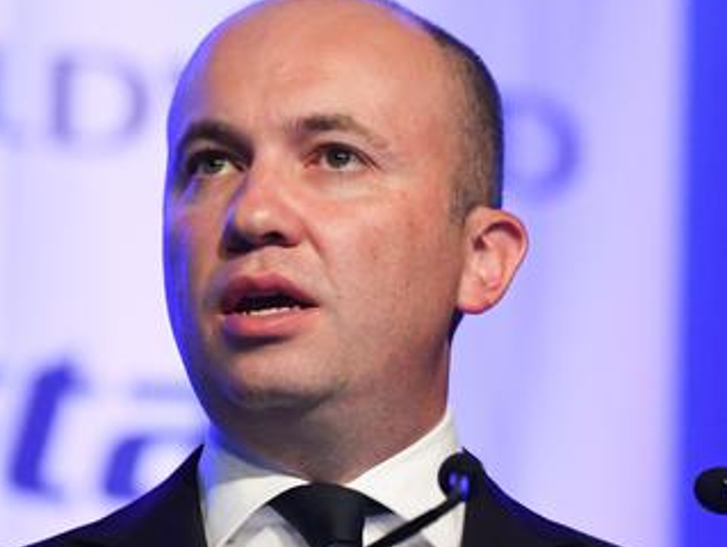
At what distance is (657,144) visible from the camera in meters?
6.21

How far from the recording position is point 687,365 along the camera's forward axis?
610cm

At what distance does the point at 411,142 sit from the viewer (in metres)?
4.65

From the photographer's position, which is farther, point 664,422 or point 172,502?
point 664,422

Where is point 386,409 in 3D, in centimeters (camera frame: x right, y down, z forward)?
(2, 11, 457)

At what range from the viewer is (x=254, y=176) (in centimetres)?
451

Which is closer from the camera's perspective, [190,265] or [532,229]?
[190,265]

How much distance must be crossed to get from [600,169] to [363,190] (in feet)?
5.19

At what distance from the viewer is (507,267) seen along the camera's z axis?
4.92m

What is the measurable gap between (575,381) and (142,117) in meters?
0.59

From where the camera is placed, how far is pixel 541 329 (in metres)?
6.04

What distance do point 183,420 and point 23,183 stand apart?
0.31 meters

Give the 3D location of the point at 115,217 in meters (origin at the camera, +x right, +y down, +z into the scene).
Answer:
(-0.26, -0.06, 5.78)

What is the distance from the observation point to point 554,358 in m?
6.02

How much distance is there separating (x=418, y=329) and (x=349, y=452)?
0.12 metres

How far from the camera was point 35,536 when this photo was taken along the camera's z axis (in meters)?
5.51

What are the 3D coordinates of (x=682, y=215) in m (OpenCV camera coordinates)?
(0.35, -0.06, 6.20)

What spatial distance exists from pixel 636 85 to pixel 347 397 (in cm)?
177

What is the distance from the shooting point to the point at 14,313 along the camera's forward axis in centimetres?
564

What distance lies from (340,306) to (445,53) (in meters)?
0.39

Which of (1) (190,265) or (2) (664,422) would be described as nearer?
(1) (190,265)
